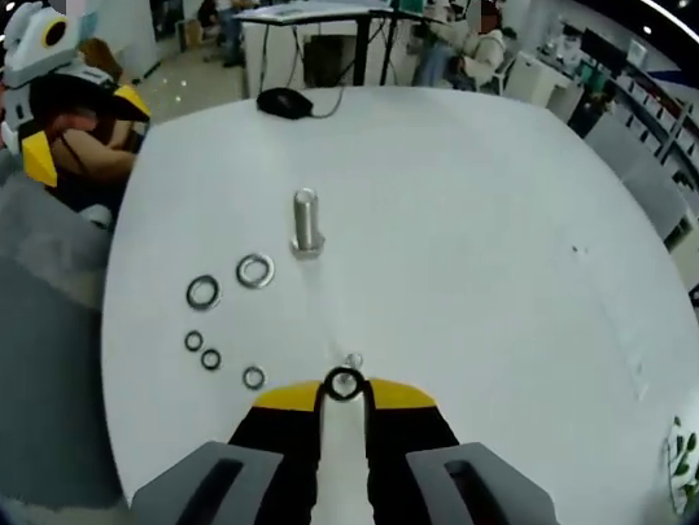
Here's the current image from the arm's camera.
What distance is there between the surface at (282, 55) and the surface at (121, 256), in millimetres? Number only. 1917
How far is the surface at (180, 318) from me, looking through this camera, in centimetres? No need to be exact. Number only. 21
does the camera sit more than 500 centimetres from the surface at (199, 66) no
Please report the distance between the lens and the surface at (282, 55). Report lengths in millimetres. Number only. 1482
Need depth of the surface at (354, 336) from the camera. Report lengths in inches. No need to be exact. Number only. 9
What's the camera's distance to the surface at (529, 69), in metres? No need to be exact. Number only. 2.04
